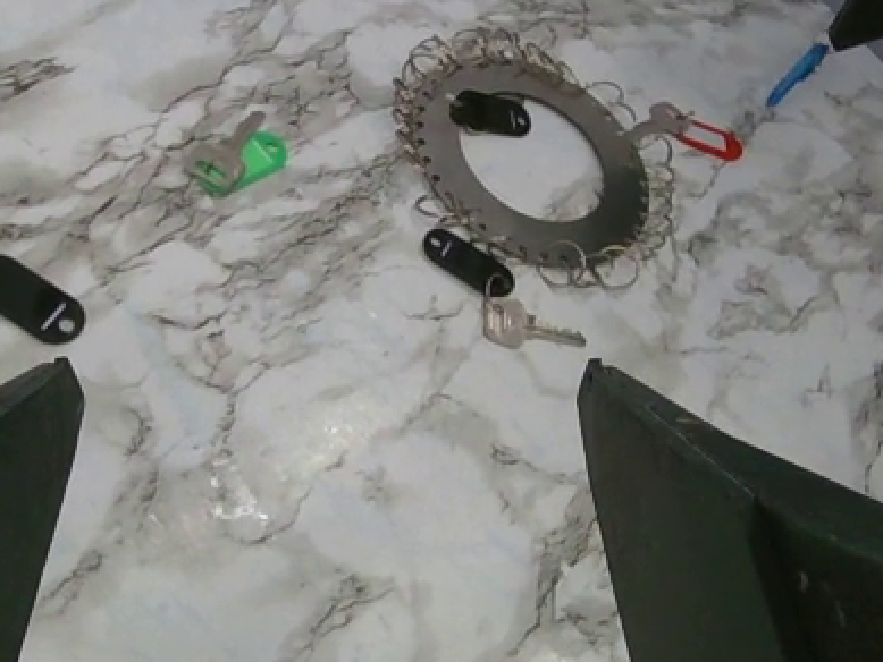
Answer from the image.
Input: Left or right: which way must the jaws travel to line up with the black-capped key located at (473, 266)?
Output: right
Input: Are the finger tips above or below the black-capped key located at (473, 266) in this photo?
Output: below
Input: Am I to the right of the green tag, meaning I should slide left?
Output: yes
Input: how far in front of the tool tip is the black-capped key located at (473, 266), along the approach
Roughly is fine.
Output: ~8 in
